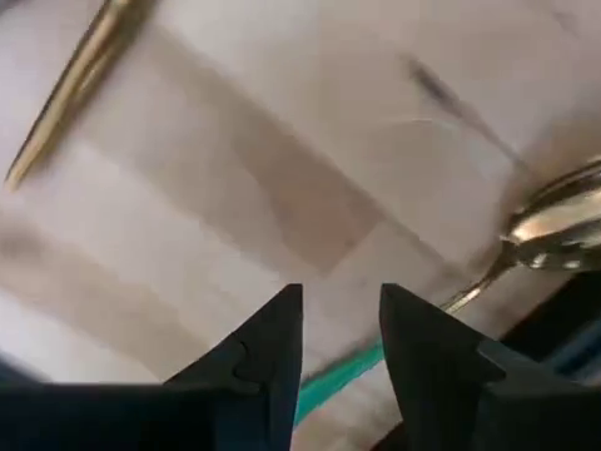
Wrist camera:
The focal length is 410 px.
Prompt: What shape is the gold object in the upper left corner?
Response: Long and thin, narrowing towards its tip

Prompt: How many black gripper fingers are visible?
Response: There are two black gripper fingers.

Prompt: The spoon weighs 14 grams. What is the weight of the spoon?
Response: 14 grams

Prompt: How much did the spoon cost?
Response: I can't tell the spoon's price from the photo.

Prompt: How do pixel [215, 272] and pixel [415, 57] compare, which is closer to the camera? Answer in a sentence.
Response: The nearer one is pixel [415, 57].

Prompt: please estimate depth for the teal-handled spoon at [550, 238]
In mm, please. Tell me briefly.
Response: About 138 mm.

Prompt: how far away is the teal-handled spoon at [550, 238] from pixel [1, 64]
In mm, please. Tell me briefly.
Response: Estimated: 184 mm.

